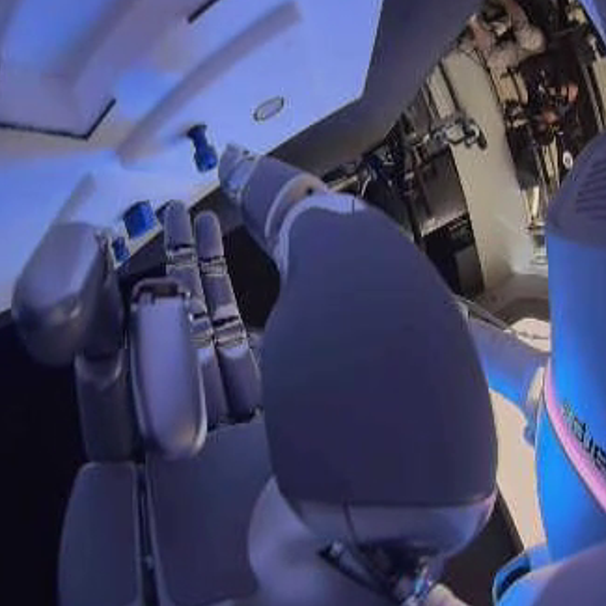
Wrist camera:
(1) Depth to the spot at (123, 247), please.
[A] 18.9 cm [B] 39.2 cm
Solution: A
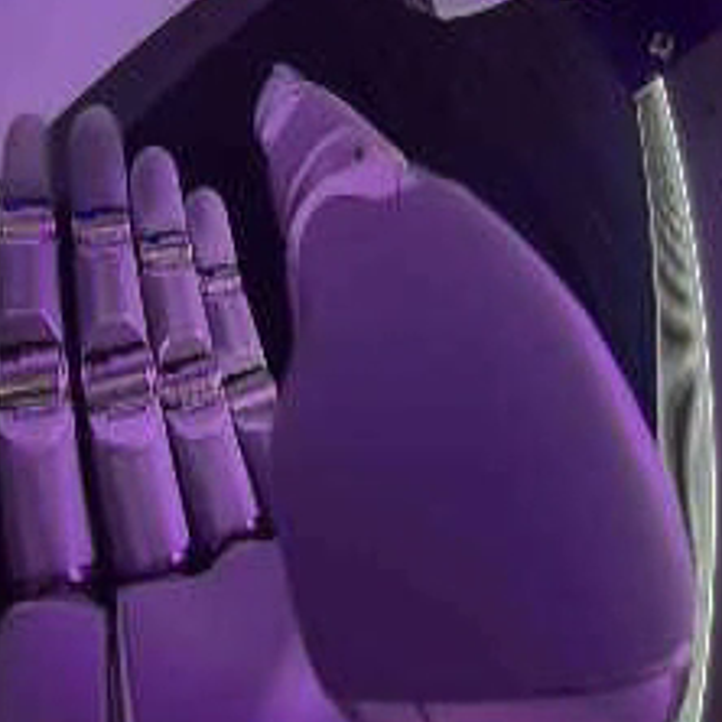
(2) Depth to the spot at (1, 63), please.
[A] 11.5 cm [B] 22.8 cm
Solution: A
